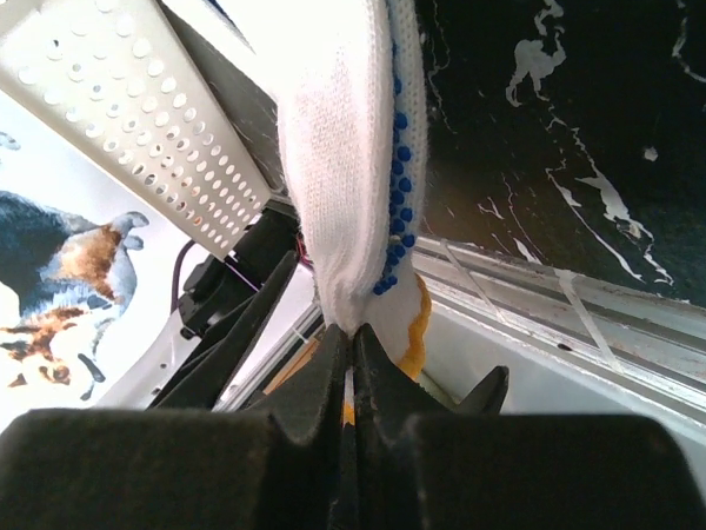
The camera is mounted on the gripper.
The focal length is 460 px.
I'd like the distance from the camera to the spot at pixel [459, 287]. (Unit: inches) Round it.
10 in
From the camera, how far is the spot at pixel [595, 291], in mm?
152 mm
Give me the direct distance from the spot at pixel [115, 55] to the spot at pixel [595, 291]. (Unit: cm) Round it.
24 cm
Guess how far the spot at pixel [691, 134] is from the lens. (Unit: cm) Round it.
8 cm
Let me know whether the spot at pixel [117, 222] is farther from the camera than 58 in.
No
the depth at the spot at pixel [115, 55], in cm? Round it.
23 cm
